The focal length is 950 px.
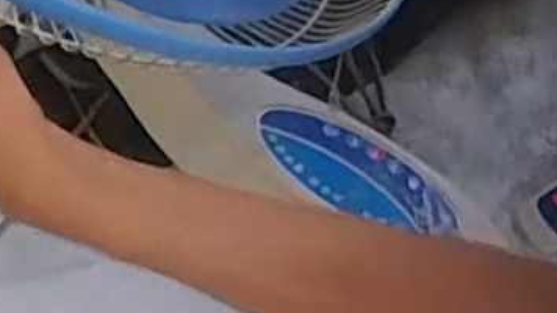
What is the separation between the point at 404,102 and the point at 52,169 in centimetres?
34.9

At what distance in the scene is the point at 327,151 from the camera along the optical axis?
0.581 metres

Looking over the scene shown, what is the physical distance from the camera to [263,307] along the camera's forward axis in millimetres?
367

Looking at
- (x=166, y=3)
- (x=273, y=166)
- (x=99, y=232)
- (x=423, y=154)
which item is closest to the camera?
(x=99, y=232)

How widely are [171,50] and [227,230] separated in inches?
3.51

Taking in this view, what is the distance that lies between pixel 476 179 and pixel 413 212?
9.5 centimetres

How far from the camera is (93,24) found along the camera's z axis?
1.258 feet

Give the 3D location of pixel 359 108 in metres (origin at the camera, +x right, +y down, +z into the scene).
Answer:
(0.054, -0.032, 0.644)

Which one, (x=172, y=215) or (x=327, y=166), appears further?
(x=327, y=166)

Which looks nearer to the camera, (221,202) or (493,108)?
(221,202)

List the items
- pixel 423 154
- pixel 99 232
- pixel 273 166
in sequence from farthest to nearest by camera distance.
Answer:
pixel 423 154 → pixel 273 166 → pixel 99 232

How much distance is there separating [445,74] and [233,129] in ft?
0.551

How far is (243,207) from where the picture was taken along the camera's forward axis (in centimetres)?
37.2

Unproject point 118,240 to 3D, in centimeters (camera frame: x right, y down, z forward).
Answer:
(-6.0, 3.1, 35.2)

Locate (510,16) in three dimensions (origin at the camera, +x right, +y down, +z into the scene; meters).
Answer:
(0.161, -0.097, 0.665)

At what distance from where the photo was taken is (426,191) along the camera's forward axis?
58.1 centimetres

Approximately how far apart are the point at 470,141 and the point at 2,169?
0.385 meters

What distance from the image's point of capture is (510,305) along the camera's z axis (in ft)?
1.281

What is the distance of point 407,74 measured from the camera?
65.0 cm

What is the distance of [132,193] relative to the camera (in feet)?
1.165

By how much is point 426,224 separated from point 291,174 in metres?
0.083

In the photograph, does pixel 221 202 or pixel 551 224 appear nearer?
pixel 221 202

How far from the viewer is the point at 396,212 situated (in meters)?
0.554
